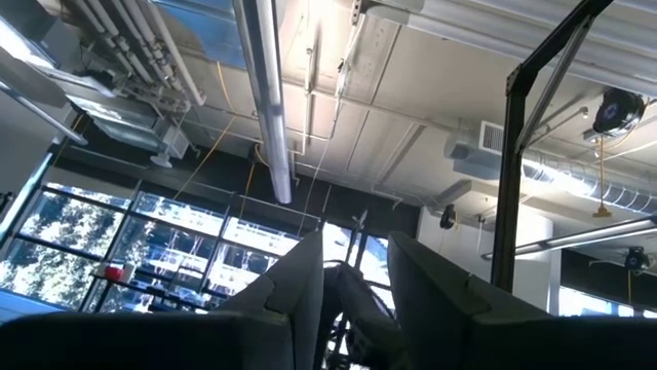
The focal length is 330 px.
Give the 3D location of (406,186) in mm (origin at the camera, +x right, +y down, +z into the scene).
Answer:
(860, -21, 3814)

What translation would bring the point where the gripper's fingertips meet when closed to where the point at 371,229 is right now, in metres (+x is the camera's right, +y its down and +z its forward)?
(0.475, 0.480, 3.915)

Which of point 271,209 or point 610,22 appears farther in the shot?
point 271,209

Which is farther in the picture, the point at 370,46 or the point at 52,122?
the point at 52,122

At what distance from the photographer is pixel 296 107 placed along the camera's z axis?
9.851 feet

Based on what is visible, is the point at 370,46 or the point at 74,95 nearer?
the point at 370,46

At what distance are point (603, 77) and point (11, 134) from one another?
4909 mm

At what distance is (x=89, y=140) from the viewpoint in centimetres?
396.6

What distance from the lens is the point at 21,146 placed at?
11.341 feet

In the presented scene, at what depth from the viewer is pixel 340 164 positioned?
3744 mm

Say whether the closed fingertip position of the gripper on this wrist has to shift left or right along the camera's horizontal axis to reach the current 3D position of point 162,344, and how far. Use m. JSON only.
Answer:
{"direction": "left", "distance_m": 0.028}

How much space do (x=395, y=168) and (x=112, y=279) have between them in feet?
10.482

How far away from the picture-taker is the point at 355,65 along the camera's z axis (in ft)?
8.005

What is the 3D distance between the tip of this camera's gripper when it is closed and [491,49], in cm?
181.7

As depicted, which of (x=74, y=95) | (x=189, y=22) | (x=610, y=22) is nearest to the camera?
(x=610, y=22)

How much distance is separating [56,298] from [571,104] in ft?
16.445

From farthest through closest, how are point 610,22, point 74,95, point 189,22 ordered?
point 74,95, point 189,22, point 610,22

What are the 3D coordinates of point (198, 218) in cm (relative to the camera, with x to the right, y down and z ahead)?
(-153.5, 34.8, 384.7)

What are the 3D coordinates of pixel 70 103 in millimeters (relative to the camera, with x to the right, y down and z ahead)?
(-2813, -917, 3546)

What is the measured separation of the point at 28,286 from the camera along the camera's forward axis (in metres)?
3.493

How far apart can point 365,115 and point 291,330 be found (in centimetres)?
293.2

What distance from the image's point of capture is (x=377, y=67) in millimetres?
2411

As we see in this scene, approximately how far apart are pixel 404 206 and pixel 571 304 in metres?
2.183

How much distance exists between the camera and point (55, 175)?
3855 millimetres

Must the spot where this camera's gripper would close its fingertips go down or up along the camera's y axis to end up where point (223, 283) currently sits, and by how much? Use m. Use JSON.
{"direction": "down", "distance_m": 1.021}

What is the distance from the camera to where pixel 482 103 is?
2.457 m

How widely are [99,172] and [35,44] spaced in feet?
6.707
